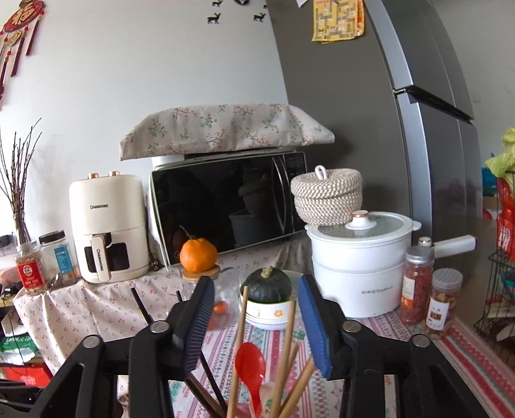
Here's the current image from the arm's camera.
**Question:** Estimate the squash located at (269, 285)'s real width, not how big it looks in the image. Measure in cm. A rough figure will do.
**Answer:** 10 centimetres

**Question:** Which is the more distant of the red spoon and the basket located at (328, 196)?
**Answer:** the basket

